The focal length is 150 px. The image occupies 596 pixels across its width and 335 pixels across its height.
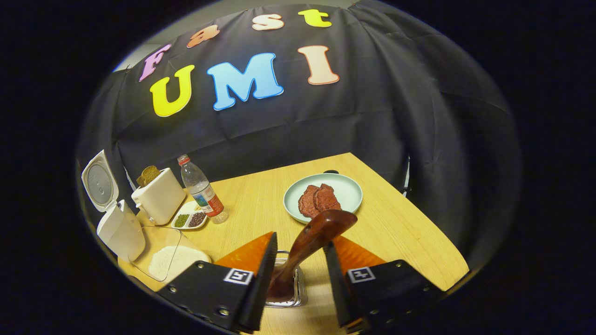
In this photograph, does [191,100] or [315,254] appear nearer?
[315,254]

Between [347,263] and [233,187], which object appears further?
[233,187]

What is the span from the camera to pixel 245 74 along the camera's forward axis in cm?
53.0

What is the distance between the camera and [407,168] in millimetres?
602

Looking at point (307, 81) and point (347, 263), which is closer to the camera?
point (347, 263)

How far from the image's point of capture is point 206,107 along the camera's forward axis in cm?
56.2

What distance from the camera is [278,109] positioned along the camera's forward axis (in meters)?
0.616

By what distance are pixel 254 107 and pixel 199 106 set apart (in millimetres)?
296

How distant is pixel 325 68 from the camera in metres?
0.553

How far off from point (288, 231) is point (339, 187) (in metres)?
0.190

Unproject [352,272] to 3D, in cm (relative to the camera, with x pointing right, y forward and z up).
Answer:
(3.2, 6.5, -7.0)

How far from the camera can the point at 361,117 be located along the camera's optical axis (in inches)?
25.10

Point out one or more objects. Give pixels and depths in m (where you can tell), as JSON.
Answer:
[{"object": "chopstick holder", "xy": [288, 300]}, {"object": "wooden spoon", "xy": [309, 246], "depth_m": 0.106}]

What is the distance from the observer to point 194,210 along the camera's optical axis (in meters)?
0.401

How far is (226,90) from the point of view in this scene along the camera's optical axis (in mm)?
549

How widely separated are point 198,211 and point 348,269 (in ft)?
1.625

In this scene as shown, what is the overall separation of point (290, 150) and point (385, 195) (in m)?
0.476

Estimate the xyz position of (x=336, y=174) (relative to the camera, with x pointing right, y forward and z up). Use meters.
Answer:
(0.108, 0.422, -0.016)
